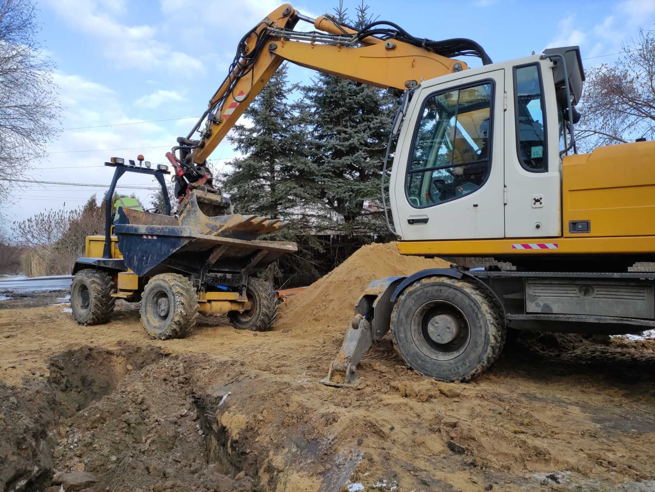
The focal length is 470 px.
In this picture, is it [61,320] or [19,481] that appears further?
[61,320]

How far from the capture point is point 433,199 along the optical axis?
4602 millimetres

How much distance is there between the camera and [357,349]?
15.4ft

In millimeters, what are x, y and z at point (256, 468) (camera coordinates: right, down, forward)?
(-538, 1683, 3541)

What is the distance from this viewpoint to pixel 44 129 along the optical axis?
45.9 ft

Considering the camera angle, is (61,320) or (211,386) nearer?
(211,386)

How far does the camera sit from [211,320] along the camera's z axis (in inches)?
348

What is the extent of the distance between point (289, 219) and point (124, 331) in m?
6.45

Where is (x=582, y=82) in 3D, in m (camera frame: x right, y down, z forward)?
(2.60, -1.67, 4.79)

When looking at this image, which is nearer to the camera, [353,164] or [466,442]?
[466,442]

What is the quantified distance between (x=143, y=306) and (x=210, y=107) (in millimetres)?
3497

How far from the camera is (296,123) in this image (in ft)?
44.0

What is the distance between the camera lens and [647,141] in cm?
386

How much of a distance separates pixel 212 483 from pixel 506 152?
12.1ft

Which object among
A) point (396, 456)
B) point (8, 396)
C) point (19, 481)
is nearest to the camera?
point (396, 456)

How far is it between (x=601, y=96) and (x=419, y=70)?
12187mm

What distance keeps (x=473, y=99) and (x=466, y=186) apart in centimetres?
84

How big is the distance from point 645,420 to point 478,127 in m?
2.79

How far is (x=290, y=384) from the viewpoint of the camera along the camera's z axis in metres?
4.45

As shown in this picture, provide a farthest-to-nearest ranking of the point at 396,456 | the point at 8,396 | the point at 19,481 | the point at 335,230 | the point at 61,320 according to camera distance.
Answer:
1. the point at 335,230
2. the point at 61,320
3. the point at 8,396
4. the point at 19,481
5. the point at 396,456

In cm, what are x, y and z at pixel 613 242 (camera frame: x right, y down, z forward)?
(233, -3, 382)

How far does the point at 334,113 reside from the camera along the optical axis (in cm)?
1389

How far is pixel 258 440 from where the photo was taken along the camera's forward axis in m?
3.74
